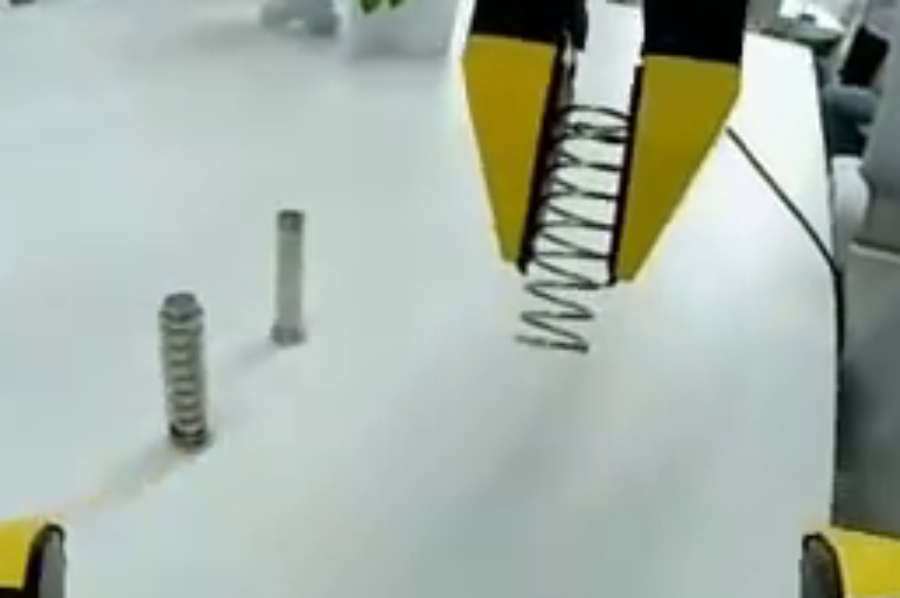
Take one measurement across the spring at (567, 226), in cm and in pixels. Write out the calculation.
Actual size ≈ 1.8 cm
Opposite edges: (530, 222), (613, 232)
Apparent size = √((613 - 530)² + (232 - 222)²) = 84 px
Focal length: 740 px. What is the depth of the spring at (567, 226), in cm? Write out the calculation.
Distance from the camera = focal length × actual size / apparent size = 740 × 1.8 / 84 = 15.9 cm
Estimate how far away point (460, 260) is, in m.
0.40
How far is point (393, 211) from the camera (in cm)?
45.6
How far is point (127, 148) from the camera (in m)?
0.51
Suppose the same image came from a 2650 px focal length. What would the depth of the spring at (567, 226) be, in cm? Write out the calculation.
Distance from the camera = focal length × actual size / apparent size = 2650 × 1.8 / 84 = 56.8 cm
